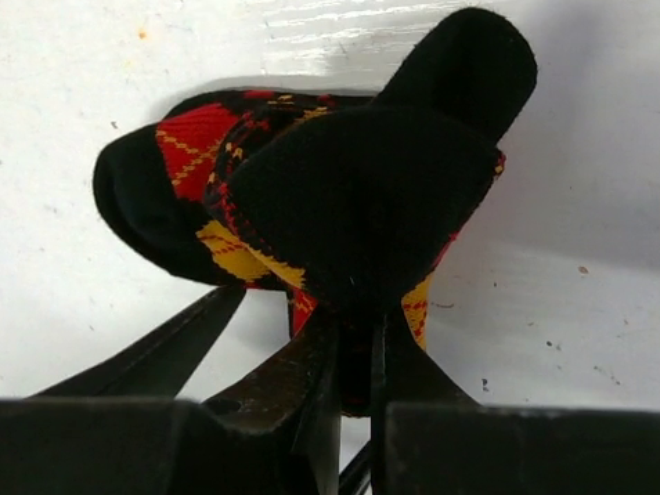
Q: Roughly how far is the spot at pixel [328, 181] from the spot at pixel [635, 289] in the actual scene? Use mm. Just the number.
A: 101
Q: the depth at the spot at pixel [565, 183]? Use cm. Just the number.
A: 14.2
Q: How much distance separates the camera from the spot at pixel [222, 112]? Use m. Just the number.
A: 0.168
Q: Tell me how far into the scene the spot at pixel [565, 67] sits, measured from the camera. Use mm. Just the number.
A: 127
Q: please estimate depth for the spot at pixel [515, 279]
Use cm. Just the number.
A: 16.6
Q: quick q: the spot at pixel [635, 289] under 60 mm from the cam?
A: no
